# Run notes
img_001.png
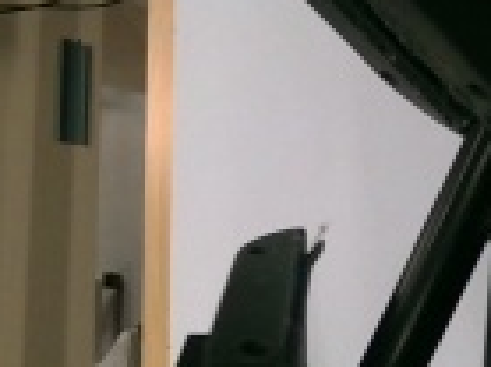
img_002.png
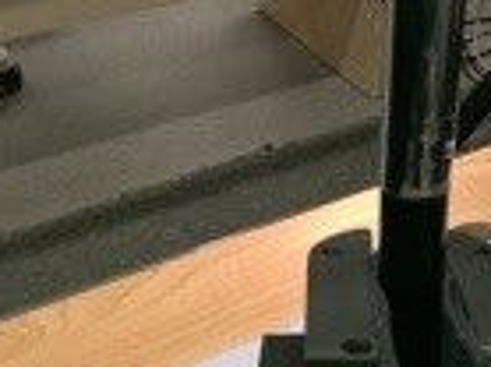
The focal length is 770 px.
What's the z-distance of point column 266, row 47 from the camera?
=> about 1.98 meters
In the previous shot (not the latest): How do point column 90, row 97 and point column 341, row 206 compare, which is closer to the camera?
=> point column 341, row 206
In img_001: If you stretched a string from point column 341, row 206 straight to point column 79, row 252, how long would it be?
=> about 1.26 meters
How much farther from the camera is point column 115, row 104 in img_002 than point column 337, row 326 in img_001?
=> 1.47 meters
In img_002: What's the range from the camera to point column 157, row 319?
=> about 0.42 meters
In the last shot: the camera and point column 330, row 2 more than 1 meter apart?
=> yep
